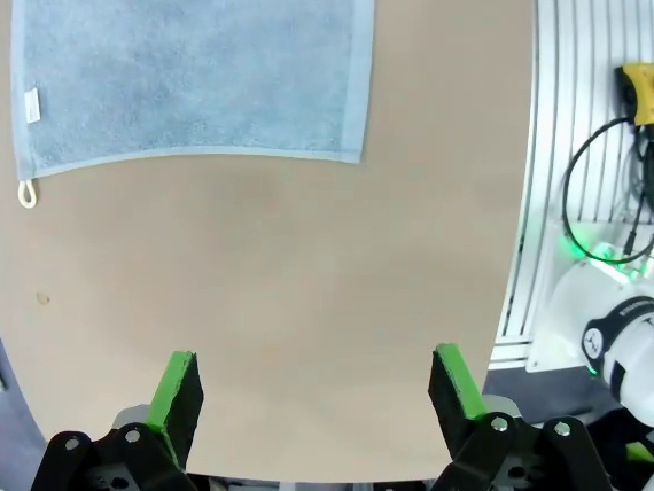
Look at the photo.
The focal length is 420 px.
Q: distance camera the spot at pixel (x=534, y=241)
In cm, please.
A: That's 51.9 centimeters.
Q: What distance separates the spot at pixel (x=489, y=36) from the camera in cm?
A: The spot at pixel (x=489, y=36) sits about 30.3 centimeters away.
Q: Estimate the camera's range to the spot at pixel (x=430, y=70). In cm, please.
A: I'd estimate 31.6 centimeters.
Q: Find the real distance, not the image one, between the spot at pixel (x=272, y=415) and the spot at pixel (x=602, y=302). In cm, please.
A: Roughly 42.5 centimeters.
Q: So how far away from us is the spot at pixel (x=122, y=335) in this picture in cm?
A: 40.2 centimeters or so.
